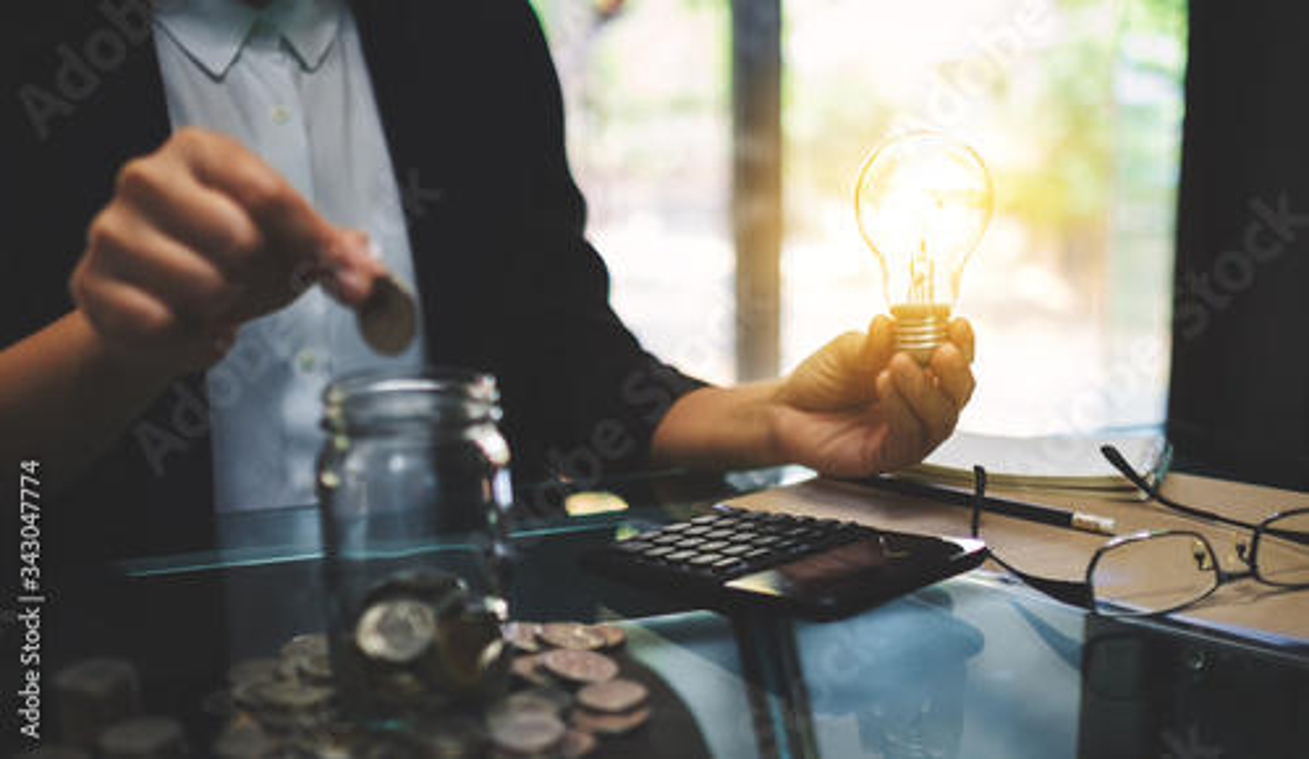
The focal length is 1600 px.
The physical width of the light bulb glass at column 922, row 229 comes out to 6 centimetres.
When the calculator at column 778, row 561 and the light bulb glass at column 922, row 229 are compared by distance to the camera, the closer is the calculator.
From where the picture was taken, the eyeglasses lens at column 1153, row 574 is about 64 centimetres away.
Lengthwise, the eyeglasses lens at column 1153, row 574 comes in at around 5 centimetres.
Tip to tip, the calculator at column 778, row 561 measures about 16 centimetres.
The physical length of the light bulb glass at column 922, row 229 comes to roughly 11 centimetres.
